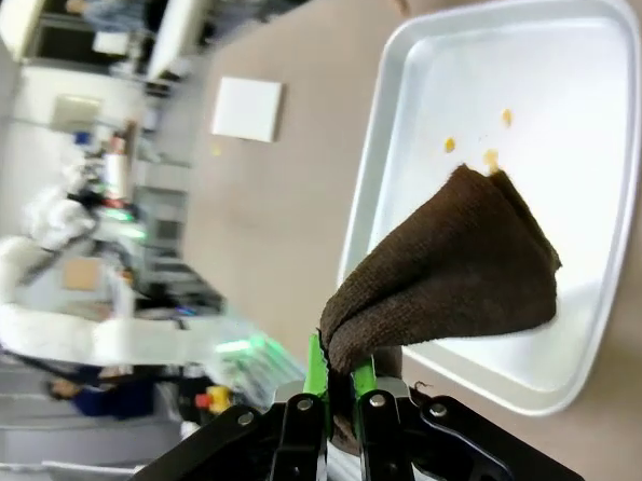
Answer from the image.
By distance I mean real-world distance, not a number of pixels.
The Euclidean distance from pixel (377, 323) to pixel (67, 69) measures 248.4 inches.
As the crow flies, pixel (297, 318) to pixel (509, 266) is 19.5 inches.
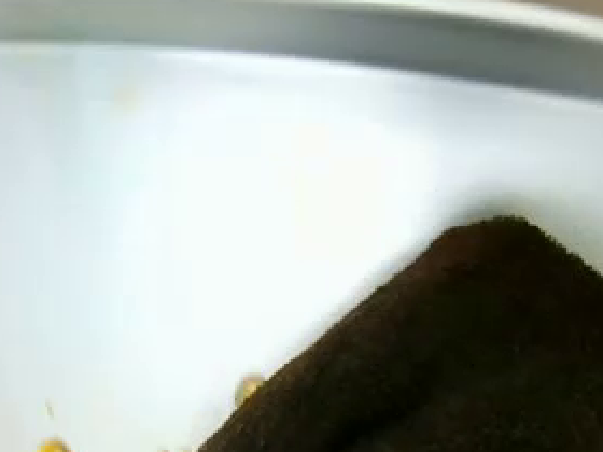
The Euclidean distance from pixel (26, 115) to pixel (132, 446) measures 4.1 inches.
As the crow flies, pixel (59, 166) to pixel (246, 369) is 3.2 inches.
